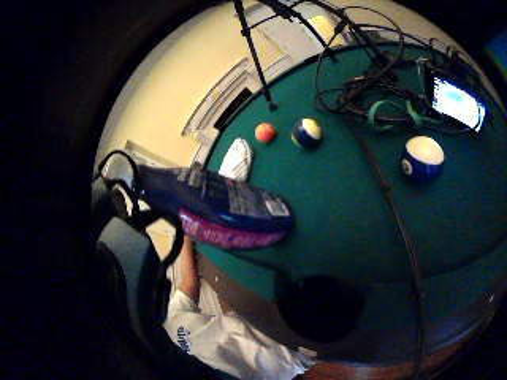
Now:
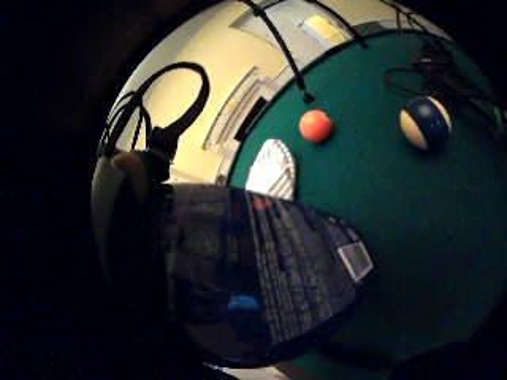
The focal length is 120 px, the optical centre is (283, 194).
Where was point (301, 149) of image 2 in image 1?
[257, 146]
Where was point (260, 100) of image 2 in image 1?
[245, 90]
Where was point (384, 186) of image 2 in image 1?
[287, 168]
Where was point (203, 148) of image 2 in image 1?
[182, 133]
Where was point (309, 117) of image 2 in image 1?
[261, 128]
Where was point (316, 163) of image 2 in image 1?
[263, 156]
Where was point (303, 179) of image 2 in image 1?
[254, 166]
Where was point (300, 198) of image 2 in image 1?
[250, 178]
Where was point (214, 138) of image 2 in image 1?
[195, 124]
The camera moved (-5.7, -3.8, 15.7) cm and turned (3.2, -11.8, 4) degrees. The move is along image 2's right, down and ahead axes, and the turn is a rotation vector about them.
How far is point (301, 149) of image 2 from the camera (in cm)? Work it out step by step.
Match in image 1: (257, 146)
Lens distortion: small
Without the rotation = (257, 146) rotated by (-3.2, 11.8, -4) degrees = (279, 156)
Parallax in x = 279 − 301 = -22 px
Pixels from centre = 279 − 283 = -4 px
Depth = (focal length × move right − pixels from centre × move ahead) ÷ parallax = (120 × (-5.7) − (-4) × 15.7) ÷ (-22) = (-684 − (-62.8)) ÷ (-22) = -621.2 ÷ (-22) = 28.2 cm
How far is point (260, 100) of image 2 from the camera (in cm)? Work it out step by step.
Match in image 1: (245, 90)
Lens distortion: too large to triangulate
Depth ≈ 223.3 cm
